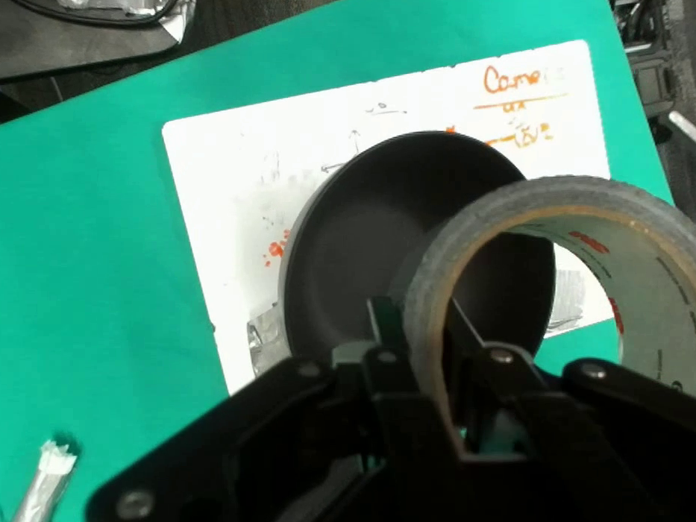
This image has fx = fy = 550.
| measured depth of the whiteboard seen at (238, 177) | 34.4 cm |
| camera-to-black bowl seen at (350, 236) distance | 35.3 cm |
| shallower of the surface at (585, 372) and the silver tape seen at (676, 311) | the surface at (585, 372) |
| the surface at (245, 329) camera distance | 34.9 cm |
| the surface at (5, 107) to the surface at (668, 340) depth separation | 20.3 cm |
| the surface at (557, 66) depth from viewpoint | 40.3 cm |
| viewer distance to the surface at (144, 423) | 33.9 cm |
